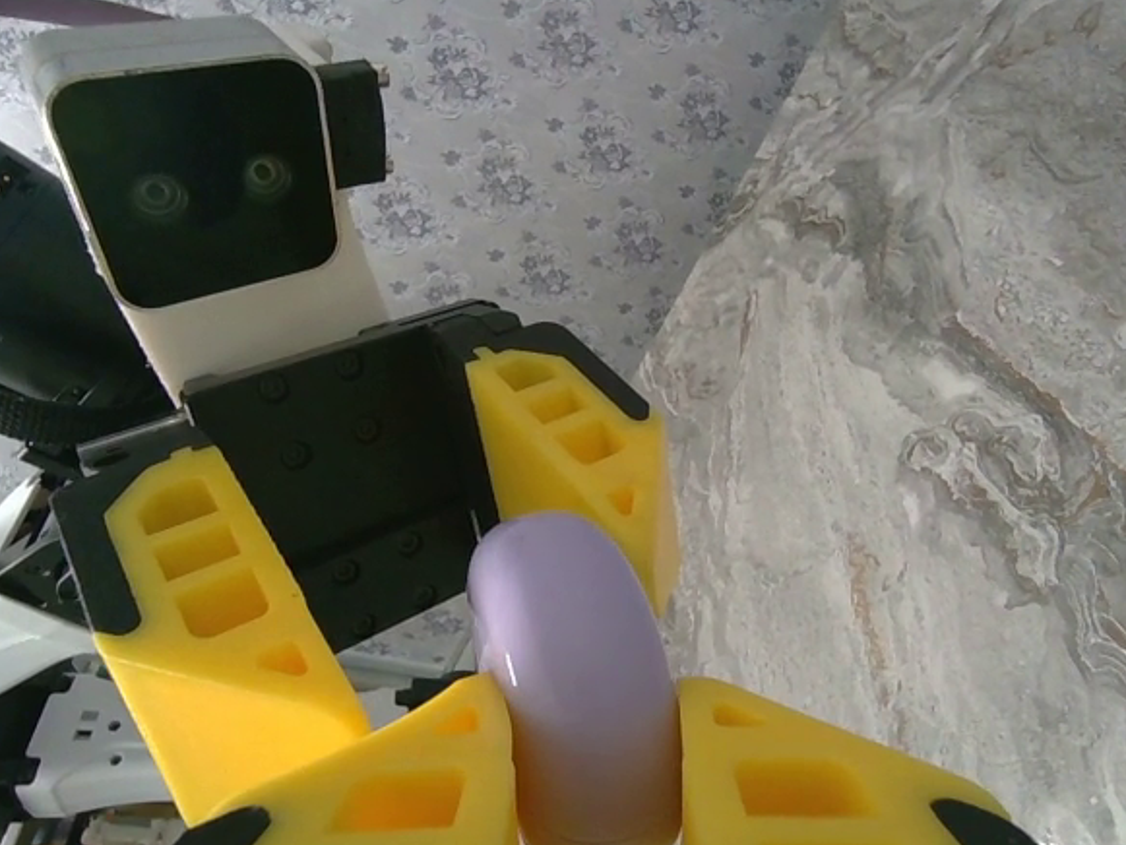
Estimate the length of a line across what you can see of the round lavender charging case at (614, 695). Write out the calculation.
Physical size ≈ 1.8 cm
Opposite edges: (512, 720), (674, 682)
Size in pixels = sqrt((674 - 512)^2 + (720 - 682)^2) = 166 px
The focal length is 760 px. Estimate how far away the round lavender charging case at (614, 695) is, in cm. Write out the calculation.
Distance from the camera = focal length * physical size / size in pixels = 760 * 1.8 / 166 = 8.2 cm
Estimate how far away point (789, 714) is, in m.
0.080
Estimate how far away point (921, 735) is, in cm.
32.3
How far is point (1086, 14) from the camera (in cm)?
35.4
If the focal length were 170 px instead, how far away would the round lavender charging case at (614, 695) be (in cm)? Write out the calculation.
Distance from the camera = focal length * physical size / size in pixels = 170 * 1.8 / 166 = 1.8 cm
